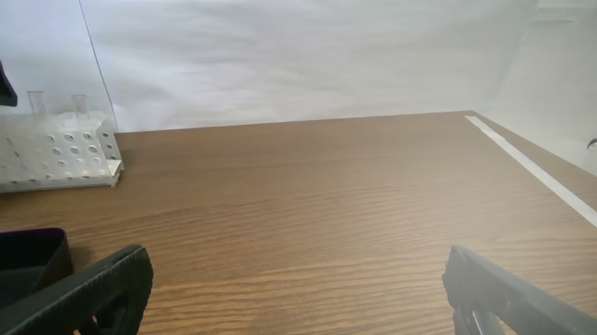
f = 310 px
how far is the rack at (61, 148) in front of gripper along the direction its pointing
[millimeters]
259 millimeters.
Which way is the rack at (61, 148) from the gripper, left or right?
The rack at (61, 148)? left.
